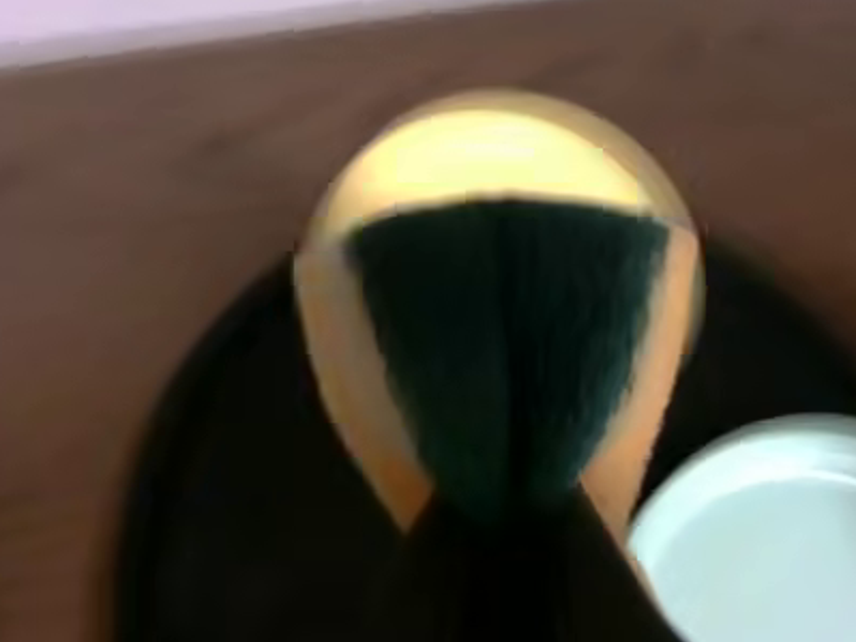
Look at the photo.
Question: At what distance from the camera does the green sponge at (x=507, y=282) appear in cm?
Answer: 9.0 centimeters

Question: Looking at the picture, what's the actual width of the green sponge at (x=507, y=282) in cm?
Answer: 3.5 centimeters

